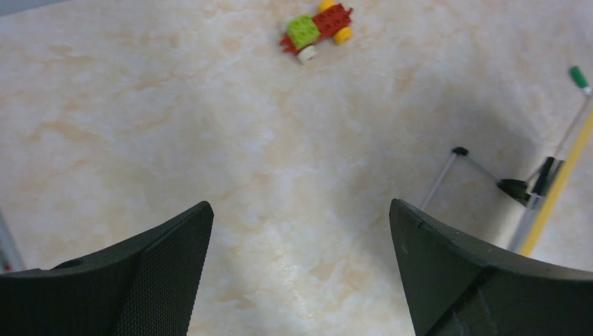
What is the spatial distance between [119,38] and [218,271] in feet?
1.09

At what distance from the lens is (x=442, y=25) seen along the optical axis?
49.5cm

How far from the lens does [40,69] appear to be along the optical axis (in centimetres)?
37.4

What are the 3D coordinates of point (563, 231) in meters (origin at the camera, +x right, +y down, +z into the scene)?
(0.449, 0.108, 0.512)

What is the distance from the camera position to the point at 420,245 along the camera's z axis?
0.11m

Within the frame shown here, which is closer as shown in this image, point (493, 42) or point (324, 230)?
point (324, 230)

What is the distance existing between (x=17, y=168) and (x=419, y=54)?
22.68 inches

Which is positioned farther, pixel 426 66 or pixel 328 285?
pixel 426 66

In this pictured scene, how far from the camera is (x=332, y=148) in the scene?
17.35 inches

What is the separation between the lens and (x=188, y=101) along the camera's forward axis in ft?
1.33

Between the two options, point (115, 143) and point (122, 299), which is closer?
point (122, 299)

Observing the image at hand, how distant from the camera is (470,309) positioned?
0.08 meters

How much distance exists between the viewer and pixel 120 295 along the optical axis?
0.07 metres

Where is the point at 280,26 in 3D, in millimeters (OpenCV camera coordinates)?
(-30, -206, 439)

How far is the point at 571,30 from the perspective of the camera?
549 mm

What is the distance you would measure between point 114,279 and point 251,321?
14.69 inches

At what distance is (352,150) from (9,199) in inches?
17.18

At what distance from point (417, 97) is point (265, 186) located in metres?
0.28

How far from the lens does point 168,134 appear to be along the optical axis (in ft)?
1.30

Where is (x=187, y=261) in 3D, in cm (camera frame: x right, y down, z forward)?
(-4.3, 3.5, 11.3)

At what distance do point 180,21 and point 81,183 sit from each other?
248mm

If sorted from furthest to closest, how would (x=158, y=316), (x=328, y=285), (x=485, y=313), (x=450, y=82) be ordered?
(x=450, y=82), (x=328, y=285), (x=158, y=316), (x=485, y=313)

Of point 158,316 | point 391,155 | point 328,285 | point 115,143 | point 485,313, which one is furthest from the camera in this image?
point 391,155
